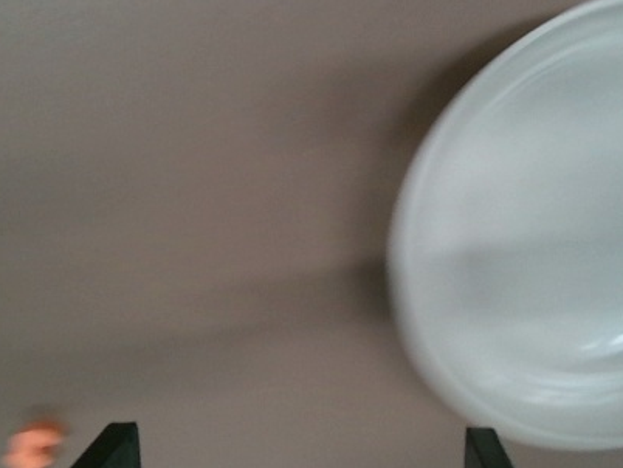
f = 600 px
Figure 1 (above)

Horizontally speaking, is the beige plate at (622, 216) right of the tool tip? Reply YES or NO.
YES

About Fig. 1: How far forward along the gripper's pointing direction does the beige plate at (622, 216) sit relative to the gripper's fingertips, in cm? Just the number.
10.0

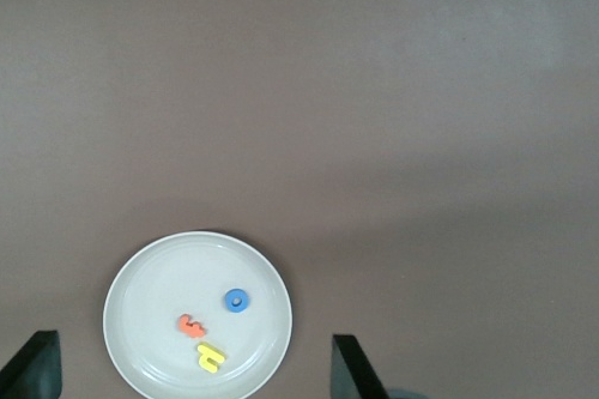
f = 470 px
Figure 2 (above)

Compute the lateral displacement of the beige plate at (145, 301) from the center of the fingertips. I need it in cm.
7.8 to the left

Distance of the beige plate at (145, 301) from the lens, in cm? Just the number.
50.1

